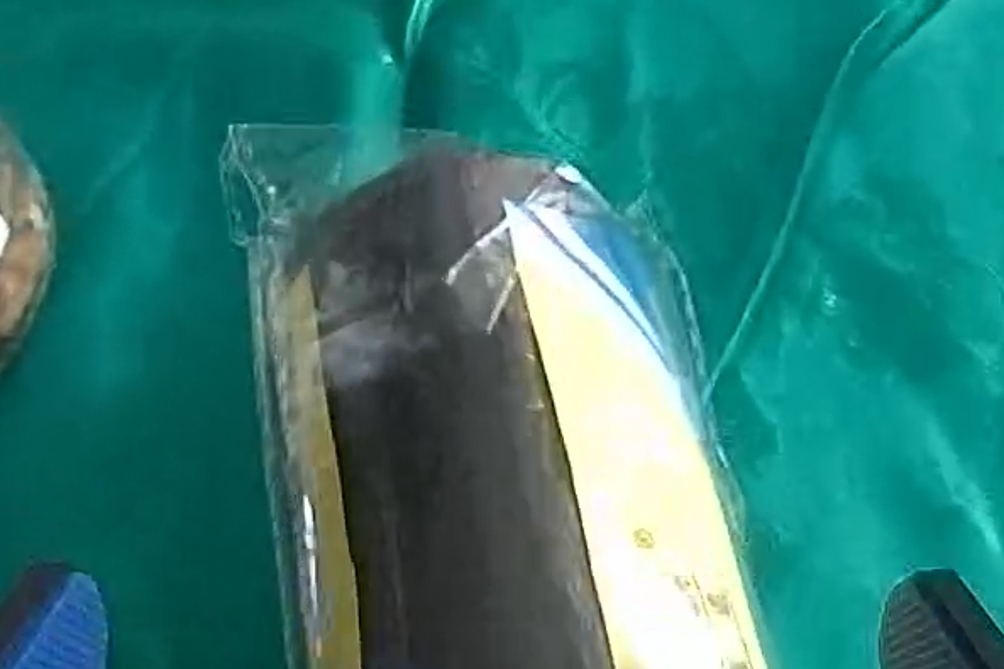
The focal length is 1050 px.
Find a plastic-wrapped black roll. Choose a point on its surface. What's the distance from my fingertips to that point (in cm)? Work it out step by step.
Where the fingertips would meet: at (494, 579), depth ≈ 12.9 cm
Plastic-wrapped black roll: at (534, 608), depth ≈ 11.9 cm
Ahead = object depth - fingertip depth = 11.9 - 12.9 = -1.0 cm
Right of the fingertips ≈ 0.5 cm
Down from the fingertips ≈ 0.1 cm
Total distance = √(ahead² + right² + down²) = √((-1.0)² + 0.5² + 0.1²) = 1.1 cm
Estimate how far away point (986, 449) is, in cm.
17.9
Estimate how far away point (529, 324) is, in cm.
13.6
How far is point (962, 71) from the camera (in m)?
0.221
